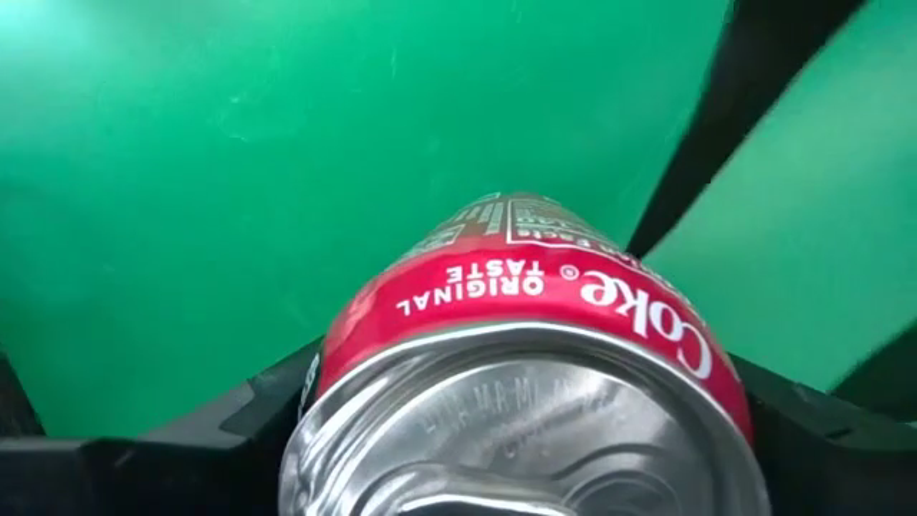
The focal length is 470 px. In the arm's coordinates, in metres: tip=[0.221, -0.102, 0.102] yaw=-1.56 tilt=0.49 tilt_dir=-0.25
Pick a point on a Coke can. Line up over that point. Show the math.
Coke can: pixel (523, 374)
Where the gripper would land: (505, 343)
Offset right in the picture: about -0.009 m (measured parallel to the ground, though from here the point appears right of the landing spot)
Offset up in the picture: about -0.002 m
Picture right, in the arm's axes = (cos(yaw), sin(yaw)) = (cos(-1.56), sin(-1.56)) = (0.011, -1.000)
Picture up, in the arm's axes = (-sin(yaw), cos(yaw)) = (1.000, 0.011)
Move = offset right * picture right + offset up * picture up = -0.009 * (0.011, -1.000) + (-0.002) * (1.000, 0.011) = (-0.002, 0.009) m
New position = tip + move = (0.221, -0.102) + (-0.002, 0.009) = (0.219, -0.093) m
Distance to move = sqrt((-0.002)^2 + 0.009^2) = 0.009 m
Lined up before moving (within 0.02 m)? 0.009 < 0.02, so yes
